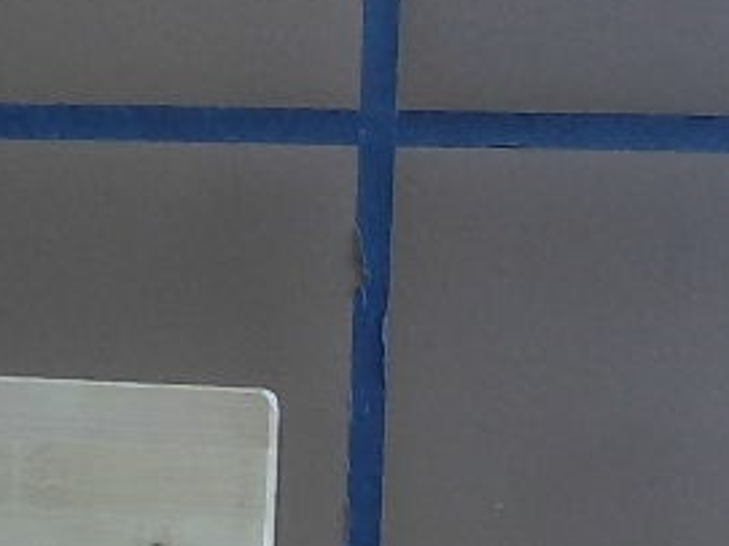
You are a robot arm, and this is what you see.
depth at the spot at (154, 512) = 340 mm
the spot at (178, 291) depth = 359 mm
d(the spot at (579, 122), the spot at (154, 512)) = 162 mm
the spot at (493, 431) z-depth = 351 mm
the spot at (488, 466) depth = 350 mm
camera range to the spot at (700, 181) = 355 mm
measured depth of the spot at (587, 517) = 347 mm
